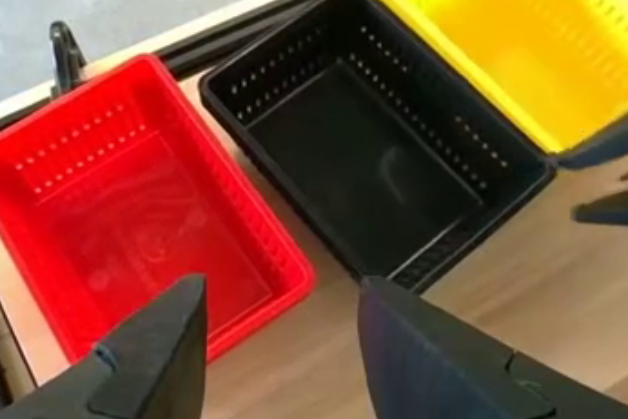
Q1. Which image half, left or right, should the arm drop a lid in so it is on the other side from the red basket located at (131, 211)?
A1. right

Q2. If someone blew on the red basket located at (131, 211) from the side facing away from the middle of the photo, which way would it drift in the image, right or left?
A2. right

